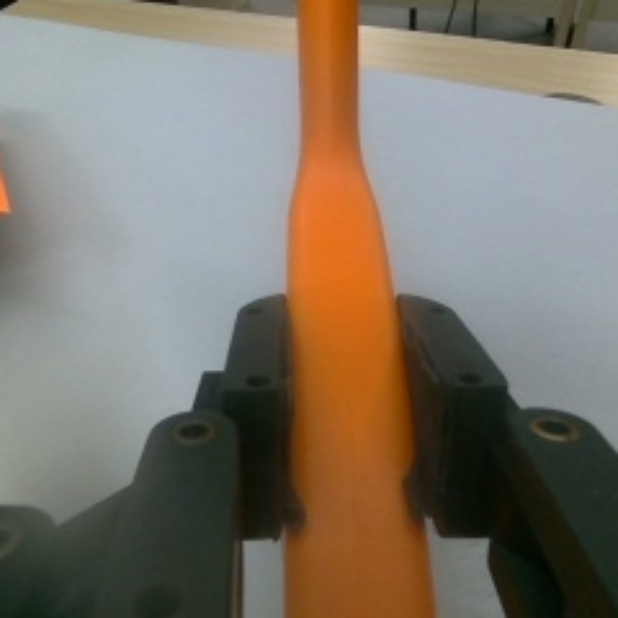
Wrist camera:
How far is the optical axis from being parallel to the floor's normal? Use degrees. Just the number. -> 40
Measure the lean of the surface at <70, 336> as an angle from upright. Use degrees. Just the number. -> 90
